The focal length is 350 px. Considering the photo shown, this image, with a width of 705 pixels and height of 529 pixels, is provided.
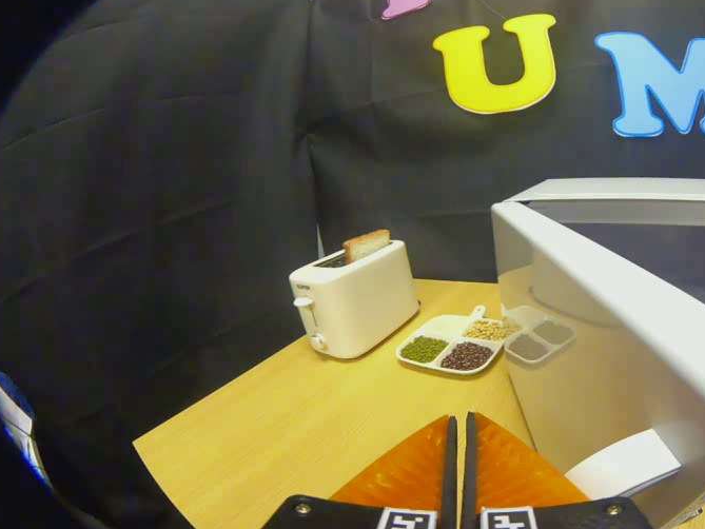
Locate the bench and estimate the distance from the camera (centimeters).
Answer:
(290, 427), 39.6 centimeters

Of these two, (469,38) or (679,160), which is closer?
(679,160)

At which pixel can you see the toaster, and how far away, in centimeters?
(353,300), 52.9 centimeters

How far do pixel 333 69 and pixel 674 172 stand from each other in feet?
3.113

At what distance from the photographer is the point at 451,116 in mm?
726

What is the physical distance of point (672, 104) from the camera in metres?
0.391

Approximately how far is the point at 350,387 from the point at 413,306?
0.248 meters

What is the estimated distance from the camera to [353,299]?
52.9cm

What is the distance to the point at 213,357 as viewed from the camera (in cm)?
85.3

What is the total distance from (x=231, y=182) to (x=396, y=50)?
58.5cm

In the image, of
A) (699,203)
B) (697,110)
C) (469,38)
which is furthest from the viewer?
(469,38)

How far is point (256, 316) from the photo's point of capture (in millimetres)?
936

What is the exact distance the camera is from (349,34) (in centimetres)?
82.4

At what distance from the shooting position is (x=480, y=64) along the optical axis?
647mm

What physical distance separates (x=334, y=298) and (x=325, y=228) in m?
0.579

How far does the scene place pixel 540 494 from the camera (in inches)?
2.60

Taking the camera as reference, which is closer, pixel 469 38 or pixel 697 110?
pixel 697 110

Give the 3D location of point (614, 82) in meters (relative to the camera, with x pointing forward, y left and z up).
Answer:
(0.463, -0.488, 0.459)

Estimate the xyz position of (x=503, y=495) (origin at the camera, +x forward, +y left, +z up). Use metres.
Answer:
(0.070, -0.036, -0.076)
